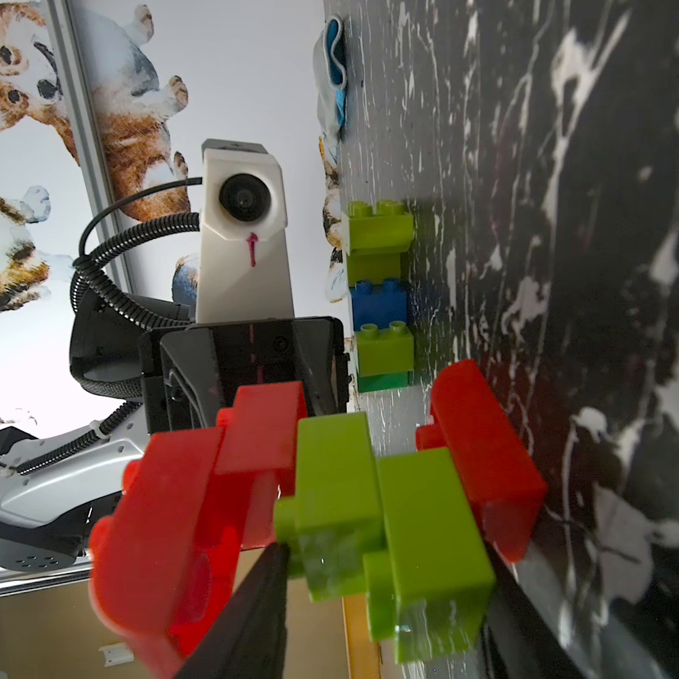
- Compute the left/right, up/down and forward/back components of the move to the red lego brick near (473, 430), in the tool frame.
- You'd move 2.2 centimeters right, 2.6 centimeters up and 1.6 centimeters forward.
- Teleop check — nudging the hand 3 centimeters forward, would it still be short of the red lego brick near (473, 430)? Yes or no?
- No.
